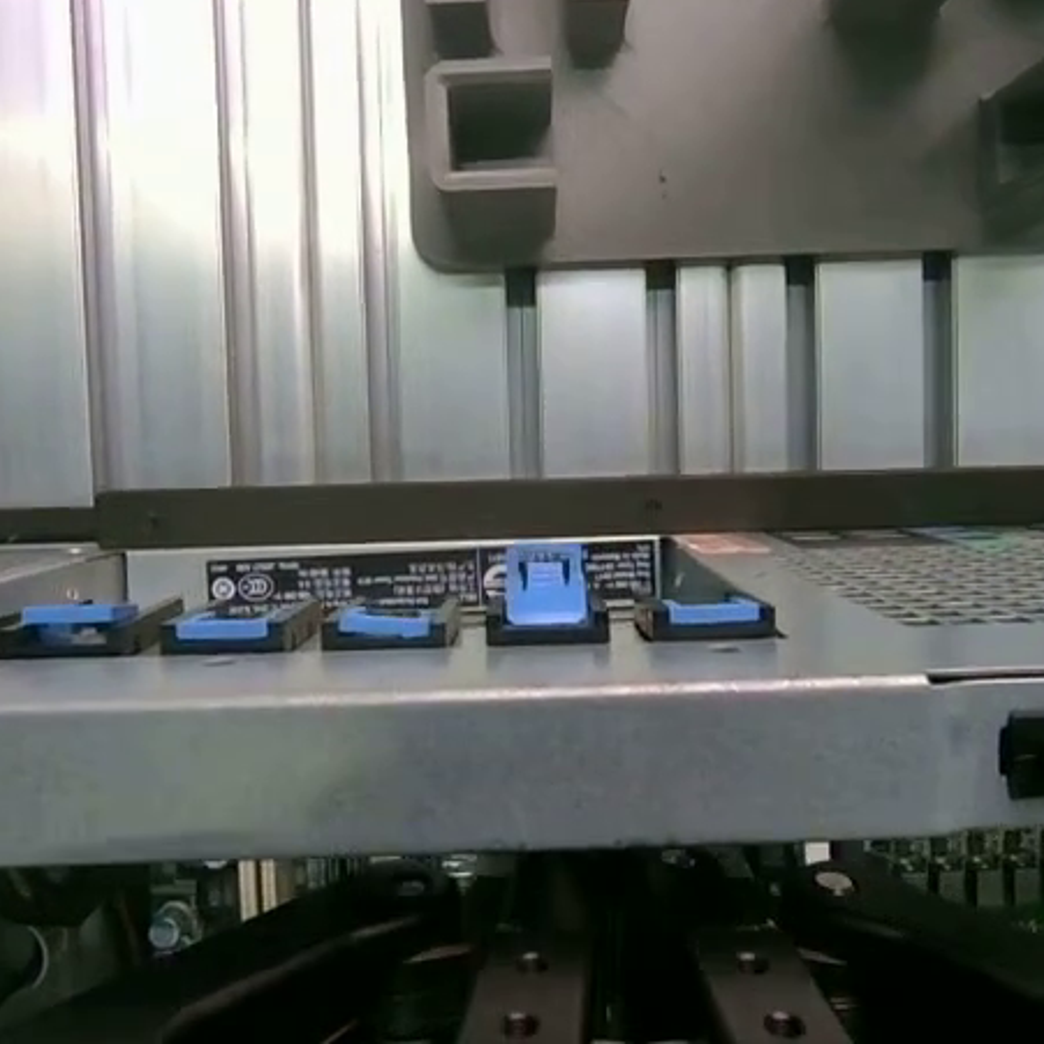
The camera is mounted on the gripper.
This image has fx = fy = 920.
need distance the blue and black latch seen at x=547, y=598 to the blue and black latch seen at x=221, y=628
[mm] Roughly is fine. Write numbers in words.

Forty-one millimetres.

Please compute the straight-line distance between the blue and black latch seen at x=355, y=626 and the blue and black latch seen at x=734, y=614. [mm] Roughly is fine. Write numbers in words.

Forty-seven millimetres.

